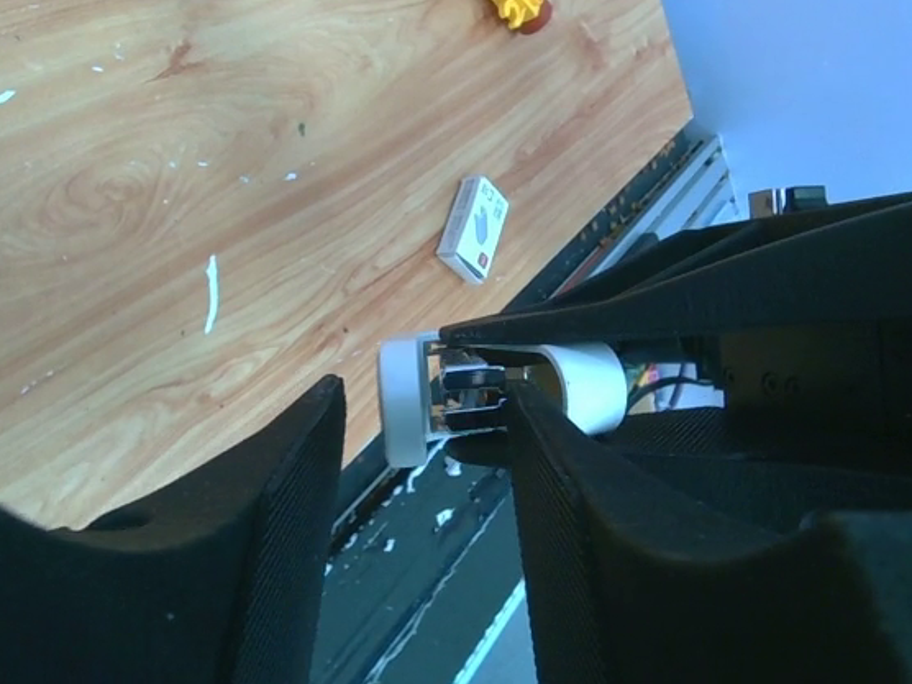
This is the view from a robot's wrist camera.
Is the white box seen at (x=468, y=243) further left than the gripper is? nope
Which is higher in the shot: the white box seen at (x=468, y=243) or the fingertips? In the shot, the white box seen at (x=468, y=243) appears higher than the fingertips.
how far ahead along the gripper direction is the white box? 206 millimetres or so.
